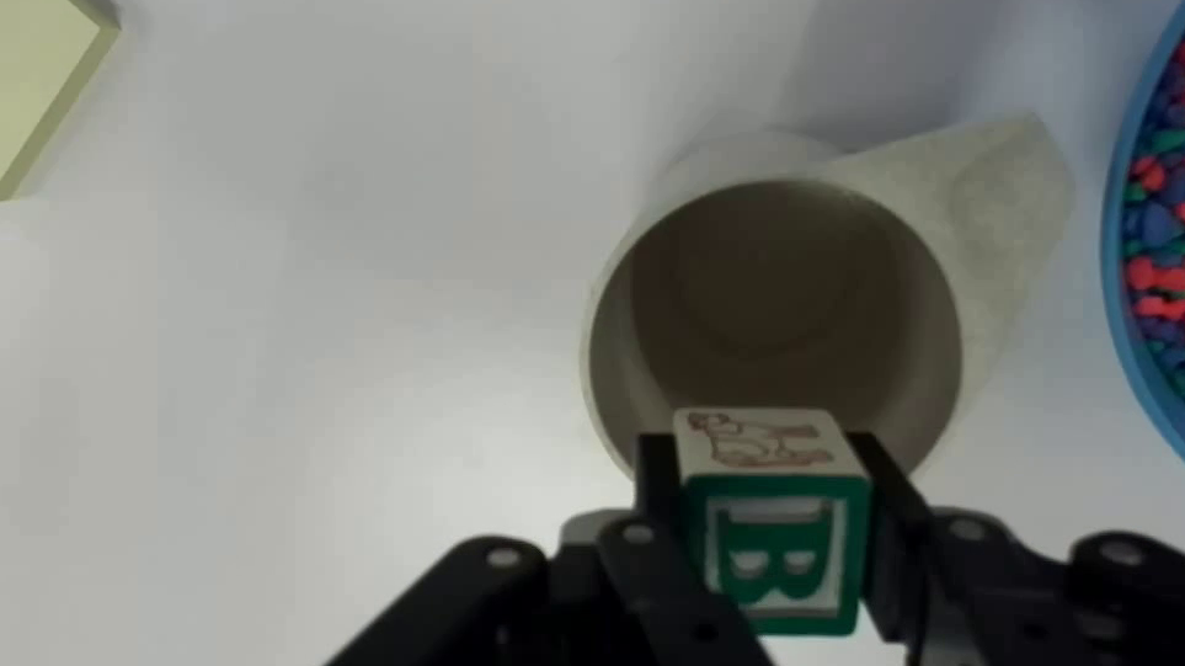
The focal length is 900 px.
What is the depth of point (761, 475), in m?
0.15
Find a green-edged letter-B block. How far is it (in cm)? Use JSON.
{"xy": [780, 557], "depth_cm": 15.0}
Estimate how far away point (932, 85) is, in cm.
25.1
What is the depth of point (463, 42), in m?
0.27
